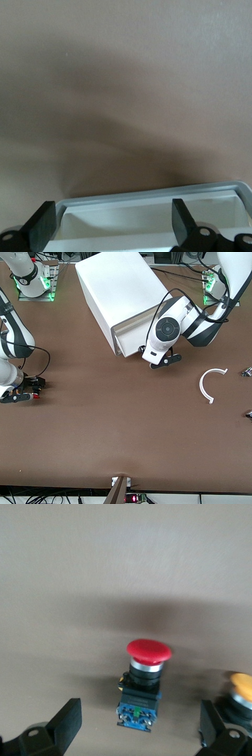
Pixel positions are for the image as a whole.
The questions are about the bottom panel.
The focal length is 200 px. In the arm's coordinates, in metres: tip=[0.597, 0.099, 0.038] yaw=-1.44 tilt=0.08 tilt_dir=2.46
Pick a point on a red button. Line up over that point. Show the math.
Red button: pixel (145, 685)
Going straight down, the gripper lands at: (144, 695)
Gap right in the picture: about 0.000 m
Gap up in the picture: about 0.009 m
Picture right, in the arm's axes = (cos(yaw), sin(yaw)) = (cos(-1.44), sin(-1.44)) = (0.130, -0.991)
Picture up, in the arm's axes = (-sin(yaw), cos(yaw)) = (0.991, 0.130)
Move = gap right * picture right + gap up * picture up = 0.000 * (0.130, -0.991) + 0.009 * (0.991, 0.130) = (0.009, 0.001) m
Target = tip + move = (0.597, 0.099) + (0.009, 0.001) = (0.606, 0.100) m
Length of the move = sqrt(0.009^2 + 0.001^2) = 0.009 m
Lined up before moving (within 0.02 m)? 0.009 < 0.02, so yes
